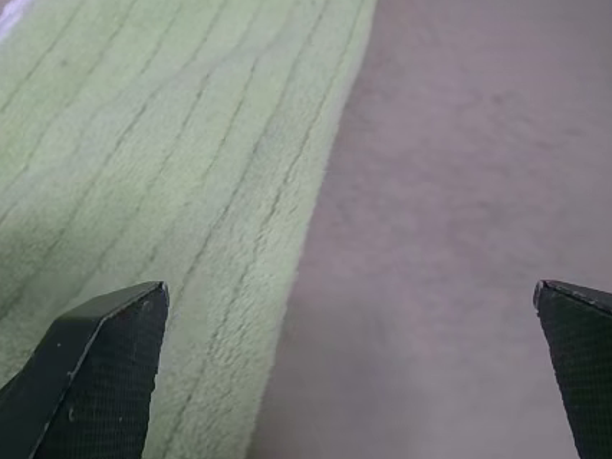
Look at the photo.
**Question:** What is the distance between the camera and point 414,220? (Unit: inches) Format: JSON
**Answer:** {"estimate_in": 8.0}

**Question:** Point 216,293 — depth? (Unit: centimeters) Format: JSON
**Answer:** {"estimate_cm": 14.4}

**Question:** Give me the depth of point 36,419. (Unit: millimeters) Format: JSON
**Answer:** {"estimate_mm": 59}

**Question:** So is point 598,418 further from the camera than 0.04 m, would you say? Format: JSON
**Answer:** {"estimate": true}

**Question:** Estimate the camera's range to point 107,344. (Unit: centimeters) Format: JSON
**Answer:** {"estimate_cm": 7.3}

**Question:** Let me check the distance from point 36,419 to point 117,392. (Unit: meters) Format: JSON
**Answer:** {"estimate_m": 0.017}

